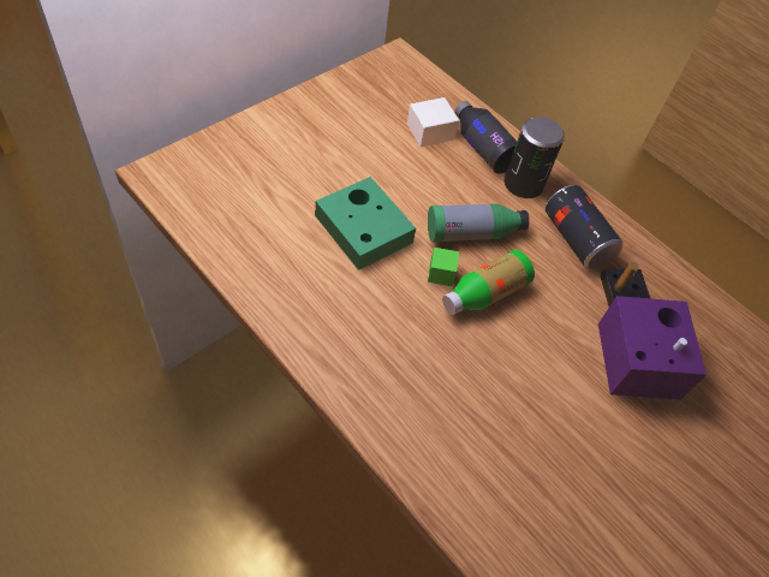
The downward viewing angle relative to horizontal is 55°.
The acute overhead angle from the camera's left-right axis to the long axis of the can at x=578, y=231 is 66°.
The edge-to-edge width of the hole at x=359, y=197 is 1.3 inches.
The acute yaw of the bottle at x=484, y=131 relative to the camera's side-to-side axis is 59°.
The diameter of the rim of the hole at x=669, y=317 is 1.3 inches.
